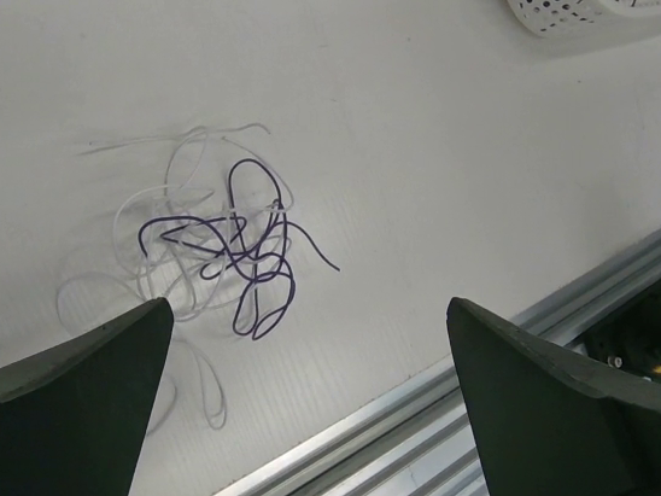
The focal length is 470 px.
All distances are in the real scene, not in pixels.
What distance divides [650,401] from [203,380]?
0.899 feet

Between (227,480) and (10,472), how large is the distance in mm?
263

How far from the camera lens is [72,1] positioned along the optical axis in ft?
0.95

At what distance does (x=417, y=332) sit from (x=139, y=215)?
22.7cm

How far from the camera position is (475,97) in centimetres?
43.2

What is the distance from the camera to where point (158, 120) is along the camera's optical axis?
1.004 ft

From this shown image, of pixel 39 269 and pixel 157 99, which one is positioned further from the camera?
pixel 157 99

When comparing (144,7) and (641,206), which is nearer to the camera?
(144,7)

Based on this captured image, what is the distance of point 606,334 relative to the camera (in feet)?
1.53

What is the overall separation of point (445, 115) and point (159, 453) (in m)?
0.34

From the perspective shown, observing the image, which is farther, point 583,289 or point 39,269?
point 583,289

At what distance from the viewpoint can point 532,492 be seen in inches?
3.70

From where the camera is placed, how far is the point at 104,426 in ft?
0.33

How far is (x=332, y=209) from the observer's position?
1.169ft

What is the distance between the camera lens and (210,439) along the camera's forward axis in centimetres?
30.1

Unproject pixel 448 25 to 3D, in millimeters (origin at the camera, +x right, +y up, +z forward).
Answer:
(105, 198, 427)

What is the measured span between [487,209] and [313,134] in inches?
6.90

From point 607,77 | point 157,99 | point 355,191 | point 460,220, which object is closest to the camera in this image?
point 157,99

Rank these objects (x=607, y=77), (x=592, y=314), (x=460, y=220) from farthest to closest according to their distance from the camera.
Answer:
(x=607, y=77) > (x=592, y=314) > (x=460, y=220)

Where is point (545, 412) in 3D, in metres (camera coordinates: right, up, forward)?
(0.040, -0.031, 0.089)

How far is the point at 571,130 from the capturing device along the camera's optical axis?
486 millimetres

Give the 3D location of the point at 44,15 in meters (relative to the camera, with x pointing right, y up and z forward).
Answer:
(-0.176, 0.143, 0.282)

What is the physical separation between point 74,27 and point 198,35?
78mm
